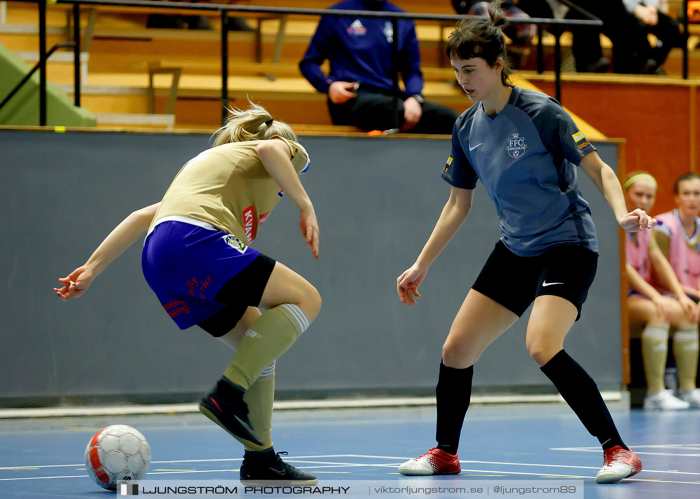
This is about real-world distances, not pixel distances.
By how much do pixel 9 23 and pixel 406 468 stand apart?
9.35m

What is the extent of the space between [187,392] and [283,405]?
0.75m

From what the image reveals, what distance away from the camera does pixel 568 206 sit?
718 centimetres

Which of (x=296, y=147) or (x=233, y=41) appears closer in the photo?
(x=296, y=147)

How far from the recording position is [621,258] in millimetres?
14242

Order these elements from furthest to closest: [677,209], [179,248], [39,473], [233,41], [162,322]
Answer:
1. [233,41]
2. [677,209]
3. [162,322]
4. [39,473]
5. [179,248]

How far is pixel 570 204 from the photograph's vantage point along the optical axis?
7.20 m

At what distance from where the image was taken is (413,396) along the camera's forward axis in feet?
44.0

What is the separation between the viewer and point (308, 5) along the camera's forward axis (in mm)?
19859

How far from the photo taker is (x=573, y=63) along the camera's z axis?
1786 centimetres

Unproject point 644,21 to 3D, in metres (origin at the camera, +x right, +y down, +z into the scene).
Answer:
(2.92, -2.26, 17.45)

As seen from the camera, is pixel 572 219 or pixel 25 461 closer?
pixel 572 219

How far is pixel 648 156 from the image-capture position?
16.3 metres

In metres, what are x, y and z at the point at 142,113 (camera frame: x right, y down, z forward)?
(-1.83, -1.20, 15.51)

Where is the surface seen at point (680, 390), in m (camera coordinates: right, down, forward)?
(2.73, 1.16, 14.58)

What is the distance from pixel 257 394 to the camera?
6.60 metres

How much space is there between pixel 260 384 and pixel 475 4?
9.55 metres

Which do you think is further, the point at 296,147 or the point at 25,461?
the point at 25,461

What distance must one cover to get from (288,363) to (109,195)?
1793 mm

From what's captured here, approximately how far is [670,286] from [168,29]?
5874 mm

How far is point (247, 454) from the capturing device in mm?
6641

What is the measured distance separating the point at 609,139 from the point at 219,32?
17.5 feet

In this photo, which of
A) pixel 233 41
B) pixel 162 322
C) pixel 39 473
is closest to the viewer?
pixel 39 473
